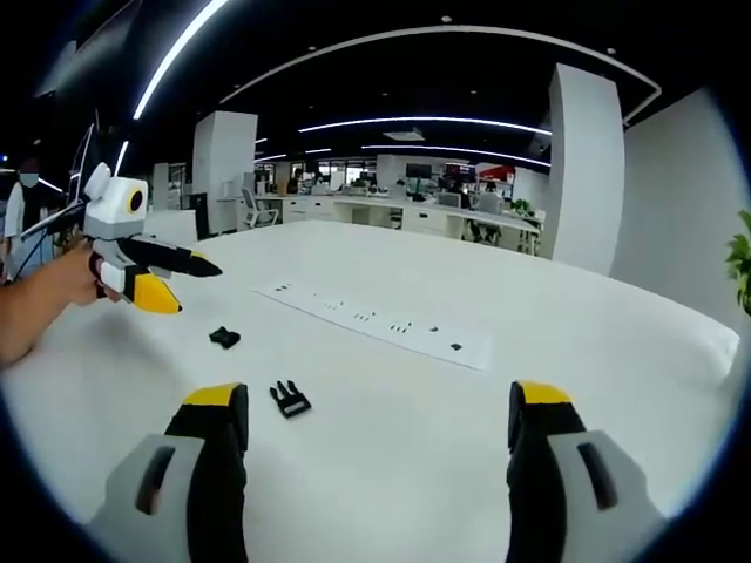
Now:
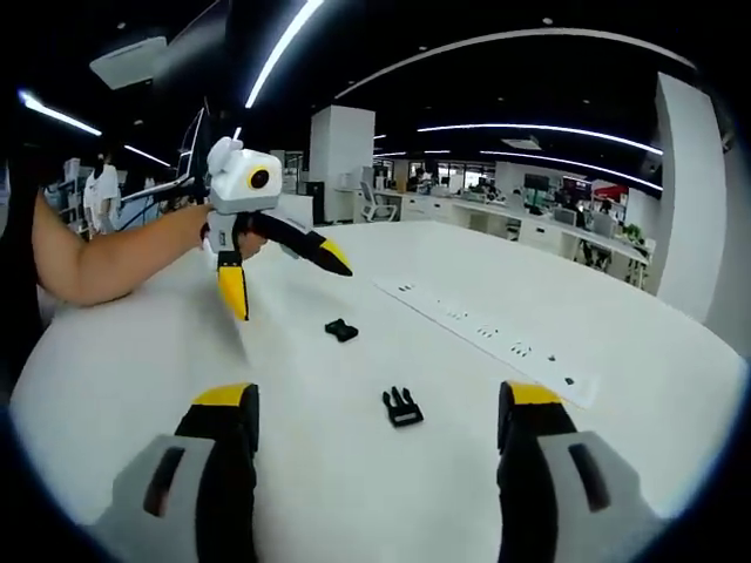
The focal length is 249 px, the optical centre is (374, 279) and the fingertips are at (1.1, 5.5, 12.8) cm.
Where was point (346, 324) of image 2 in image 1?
[228, 331]
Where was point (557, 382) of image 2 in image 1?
[445, 350]
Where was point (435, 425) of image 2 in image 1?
[324, 410]
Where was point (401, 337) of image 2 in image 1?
[281, 334]
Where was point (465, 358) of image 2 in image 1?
[345, 343]
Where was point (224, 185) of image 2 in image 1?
[107, 210]
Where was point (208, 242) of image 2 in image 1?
[107, 263]
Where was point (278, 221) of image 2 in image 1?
[146, 243]
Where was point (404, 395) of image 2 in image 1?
[289, 387]
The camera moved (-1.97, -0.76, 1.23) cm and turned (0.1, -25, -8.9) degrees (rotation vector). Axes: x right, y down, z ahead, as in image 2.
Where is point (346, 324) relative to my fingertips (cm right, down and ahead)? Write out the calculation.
Same point in image 1: (228, 331)
Lens distortion: too large to triangulate
Estimated depth ≈ 24.3 cm
Right of the camera = (x - centre x) × depth / focal length = (346 - 374) × 24.3 / 249 = -2.7 cm
Down from the camera = (y - centre y) × depth / focal length = (324 - 279) × 24.3 / 249 = 4.4 cm
Offset = (right, down, depth) - fingertips = (-2.7, 4.4, 24.3) - (1.1, 5.5, 12.8) = (-3.8, -1.1, 11.5) cm
Is that point where the fingertips would close? no
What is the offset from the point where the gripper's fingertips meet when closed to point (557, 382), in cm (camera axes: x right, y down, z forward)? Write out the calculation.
Same point in image 1: (445, 350)
Lens distortion: too large to triangulate
Estimated depth ≈ 15.4 cm
Right of the camera ≈ 15.5 cm
Down from the camera ≈ 8.7 cm
Offset = (right, down, depth) - fingertips = (15.5, 8.7, 15.4) - (1.1, 5.5, 12.8) = (14.4, 3.2, 2.6) cm
Is that point where the fingertips would close? no
